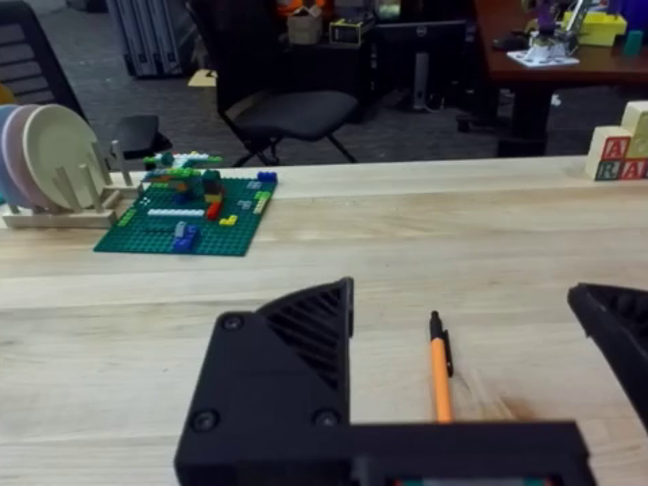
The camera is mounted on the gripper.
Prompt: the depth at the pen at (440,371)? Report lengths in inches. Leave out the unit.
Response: 13.7

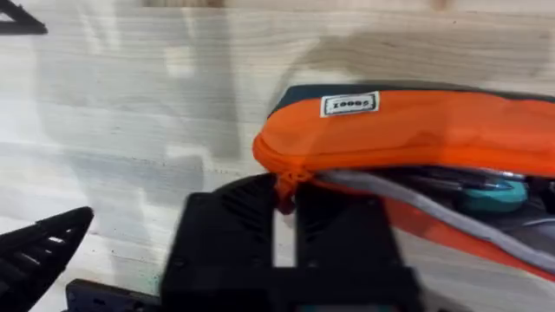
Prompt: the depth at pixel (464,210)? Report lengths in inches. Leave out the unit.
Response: 8.7

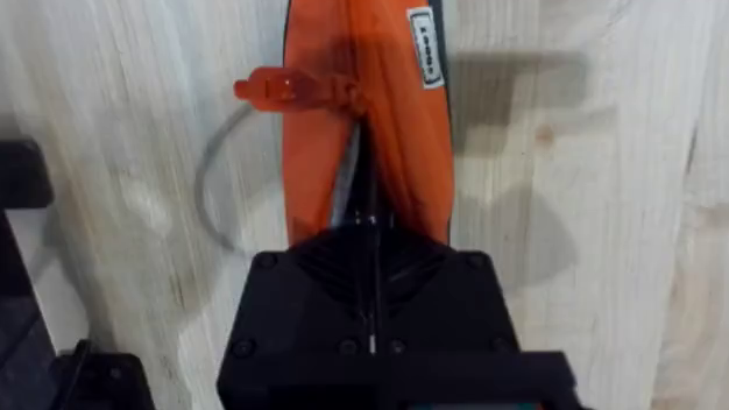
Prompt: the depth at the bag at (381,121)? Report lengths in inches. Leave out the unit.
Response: 7.6

